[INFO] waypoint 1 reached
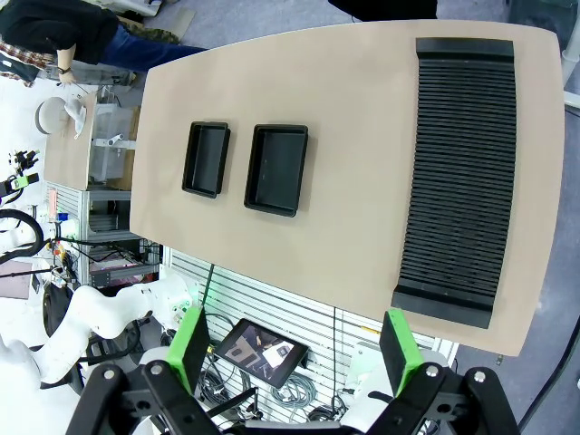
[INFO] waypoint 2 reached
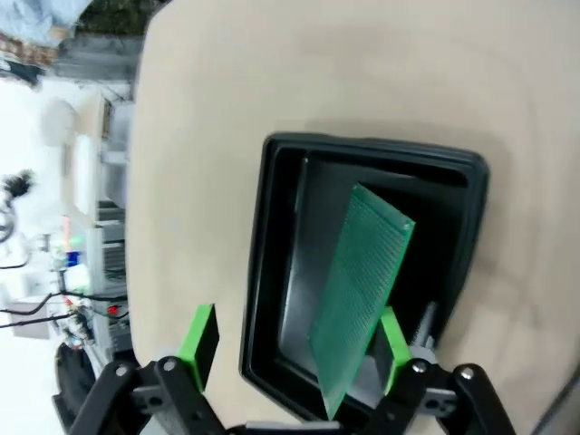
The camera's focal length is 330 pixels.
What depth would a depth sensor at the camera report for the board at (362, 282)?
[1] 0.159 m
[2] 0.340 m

[1] 0.159 m

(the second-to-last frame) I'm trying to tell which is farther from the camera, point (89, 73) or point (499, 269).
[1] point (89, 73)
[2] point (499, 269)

[1] point (89, 73)

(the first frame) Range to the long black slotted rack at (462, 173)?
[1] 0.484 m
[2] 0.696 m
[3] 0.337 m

[1] 0.484 m

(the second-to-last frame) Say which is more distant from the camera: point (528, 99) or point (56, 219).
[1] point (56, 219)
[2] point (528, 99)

[1] point (56, 219)

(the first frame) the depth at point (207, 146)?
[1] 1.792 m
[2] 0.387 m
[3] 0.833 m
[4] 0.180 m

[3] 0.833 m

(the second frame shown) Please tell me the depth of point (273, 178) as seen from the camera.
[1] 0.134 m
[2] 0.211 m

[2] 0.211 m

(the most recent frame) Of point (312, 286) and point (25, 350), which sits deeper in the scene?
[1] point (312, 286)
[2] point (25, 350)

[2] point (25, 350)

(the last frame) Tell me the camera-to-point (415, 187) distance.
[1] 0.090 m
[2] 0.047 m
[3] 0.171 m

[3] 0.171 m

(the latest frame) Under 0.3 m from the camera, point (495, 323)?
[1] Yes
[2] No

[1] Yes

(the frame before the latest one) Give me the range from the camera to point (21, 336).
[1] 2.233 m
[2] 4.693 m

[1] 2.233 m

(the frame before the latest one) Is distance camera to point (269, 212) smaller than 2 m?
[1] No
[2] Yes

[2] Yes

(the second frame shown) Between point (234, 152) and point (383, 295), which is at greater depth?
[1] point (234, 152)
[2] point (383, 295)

[1] point (234, 152)

